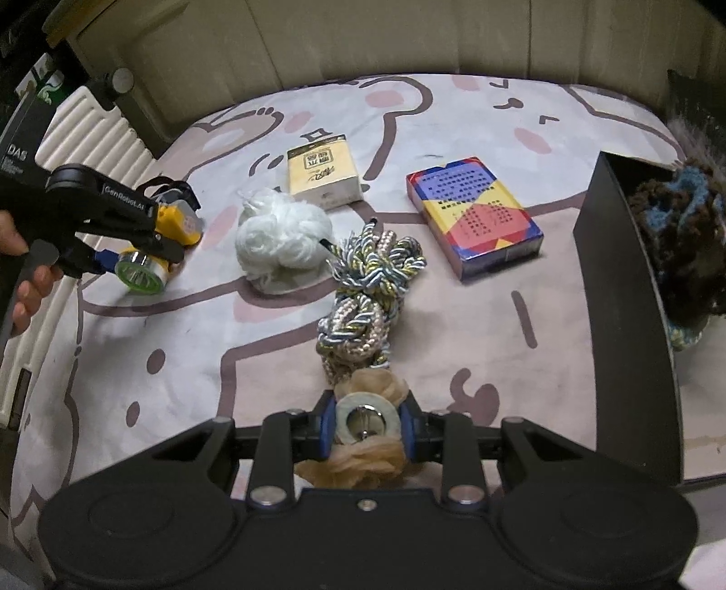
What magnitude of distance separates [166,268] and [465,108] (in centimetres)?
32.6

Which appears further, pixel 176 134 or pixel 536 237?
pixel 176 134

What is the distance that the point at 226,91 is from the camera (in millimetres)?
416

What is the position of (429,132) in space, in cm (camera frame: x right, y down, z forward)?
(5.6, -17.2, 28.2)

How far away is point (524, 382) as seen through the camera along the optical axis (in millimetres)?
160

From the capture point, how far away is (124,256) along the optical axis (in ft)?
0.71

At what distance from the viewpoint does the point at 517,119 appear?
27.8 centimetres

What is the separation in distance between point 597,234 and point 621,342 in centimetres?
6.8

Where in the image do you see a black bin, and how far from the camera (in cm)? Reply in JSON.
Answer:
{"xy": [626, 318], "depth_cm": 12.4}

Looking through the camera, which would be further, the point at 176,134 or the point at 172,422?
the point at 176,134

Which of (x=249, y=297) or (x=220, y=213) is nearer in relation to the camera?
(x=249, y=297)

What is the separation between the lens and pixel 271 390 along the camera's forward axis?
185 millimetres

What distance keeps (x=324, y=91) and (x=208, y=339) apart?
348 mm

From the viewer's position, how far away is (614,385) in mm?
129

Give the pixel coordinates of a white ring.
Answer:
(342, 427)

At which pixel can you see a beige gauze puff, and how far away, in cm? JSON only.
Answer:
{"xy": [359, 468], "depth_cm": 10.8}

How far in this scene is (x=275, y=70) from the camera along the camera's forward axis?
38.3cm

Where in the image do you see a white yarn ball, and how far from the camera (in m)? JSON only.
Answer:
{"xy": [282, 245], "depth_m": 0.195}

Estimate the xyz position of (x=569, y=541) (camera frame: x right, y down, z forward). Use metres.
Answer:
(0.032, 0.037, 0.038)

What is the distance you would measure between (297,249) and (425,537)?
0.18m

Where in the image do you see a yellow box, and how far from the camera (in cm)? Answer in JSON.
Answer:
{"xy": [325, 173], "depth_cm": 23.4}

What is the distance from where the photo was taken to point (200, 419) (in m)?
0.18

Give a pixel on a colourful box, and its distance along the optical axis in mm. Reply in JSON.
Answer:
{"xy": [477, 218], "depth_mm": 197}
